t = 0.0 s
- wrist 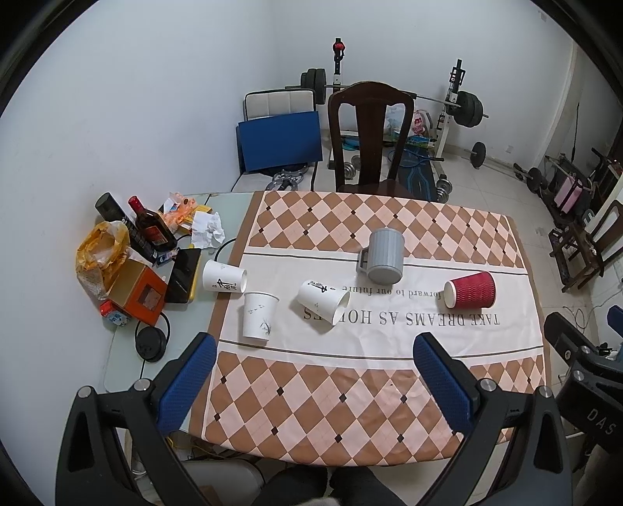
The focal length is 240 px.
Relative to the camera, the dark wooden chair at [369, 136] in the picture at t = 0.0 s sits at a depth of 38.9 inches.
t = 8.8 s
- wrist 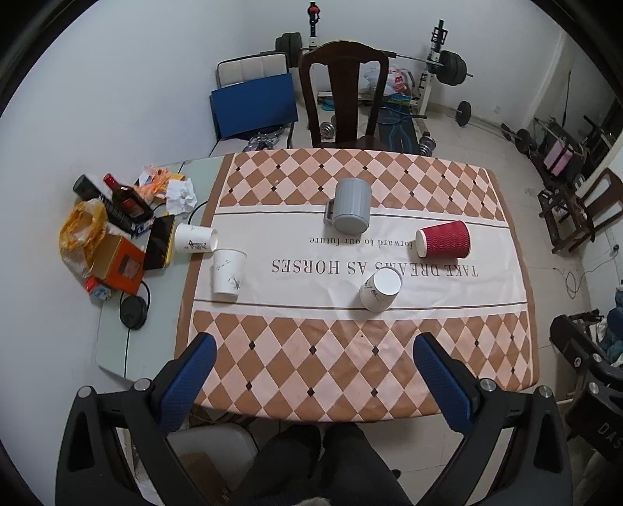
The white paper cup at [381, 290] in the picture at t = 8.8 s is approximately 2.3 inches in width.
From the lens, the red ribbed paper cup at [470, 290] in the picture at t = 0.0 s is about 16.9 inches away.
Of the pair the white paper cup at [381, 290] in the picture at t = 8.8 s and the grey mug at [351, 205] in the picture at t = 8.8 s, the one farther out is the grey mug.
